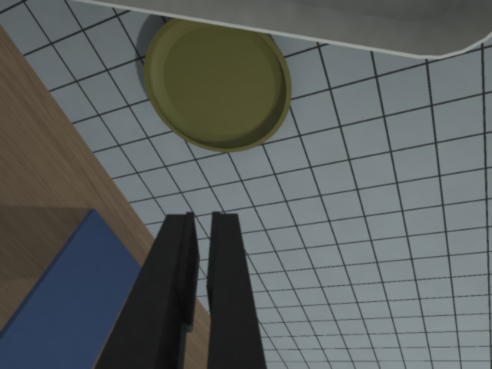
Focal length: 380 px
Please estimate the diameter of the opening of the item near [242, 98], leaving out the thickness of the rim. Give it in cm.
about 13.0 centimetres

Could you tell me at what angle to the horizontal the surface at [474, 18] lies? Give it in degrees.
about 90°

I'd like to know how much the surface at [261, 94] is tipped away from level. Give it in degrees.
about 0°

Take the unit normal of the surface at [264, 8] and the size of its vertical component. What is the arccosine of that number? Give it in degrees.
about 90°

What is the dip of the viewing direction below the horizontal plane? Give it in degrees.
about 49°

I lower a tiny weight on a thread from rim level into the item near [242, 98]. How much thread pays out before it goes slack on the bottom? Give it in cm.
about 0.9 centimetres

